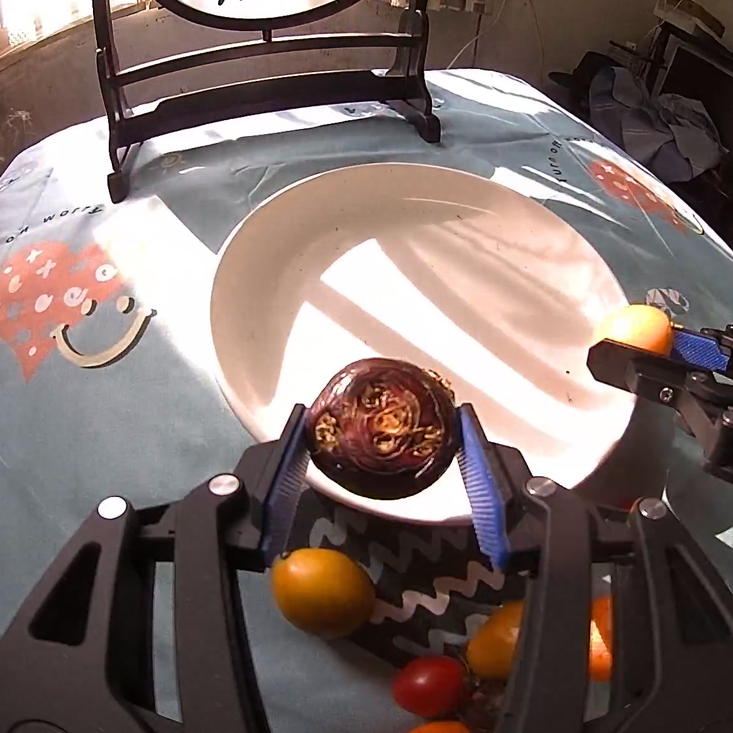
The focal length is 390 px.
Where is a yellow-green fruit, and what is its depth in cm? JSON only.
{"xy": [321, 590], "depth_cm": 11.3}
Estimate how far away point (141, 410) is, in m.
0.179
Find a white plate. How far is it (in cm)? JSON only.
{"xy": [280, 253], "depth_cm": 24.2}
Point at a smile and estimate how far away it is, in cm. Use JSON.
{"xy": [97, 358], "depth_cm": 19.2}
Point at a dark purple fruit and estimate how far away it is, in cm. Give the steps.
Pixel: (381, 427)
Endpoints: (307, 429), (455, 429)
Span in the image = 455 − 307 = 148 px
Actual span ≈ 4.2 cm
Distance from the camera = focal length × actual span / span in the image = 390 × 4.2 / 148 = 11.1 cm
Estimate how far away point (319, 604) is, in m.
0.110
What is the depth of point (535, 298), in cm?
25.0
